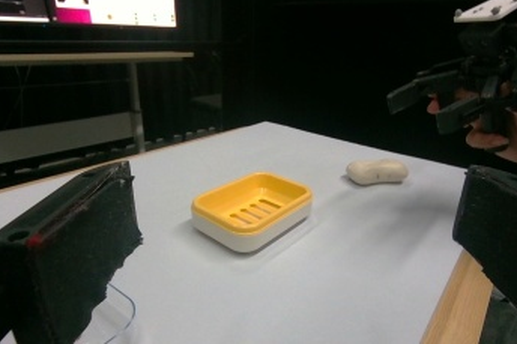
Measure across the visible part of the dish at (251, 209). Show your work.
True size ≈ 13.5 cm
Edges: (203, 232), (309, 190)
Size in pixels = √((309 − 203)² + (232 − 190)²) = 114 px
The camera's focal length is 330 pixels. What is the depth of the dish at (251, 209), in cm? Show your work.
Distance from the camera = focal length × true size / size in pixels = 330 × 13.5 / 114 = 39.1 cm
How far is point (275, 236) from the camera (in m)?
0.351
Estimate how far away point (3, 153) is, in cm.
154.8
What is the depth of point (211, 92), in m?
2.429
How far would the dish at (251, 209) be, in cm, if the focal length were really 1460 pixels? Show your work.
Distance from the camera = focal length × true size / size in pixels = 1460 × 13.5 / 114 = 172.9 cm
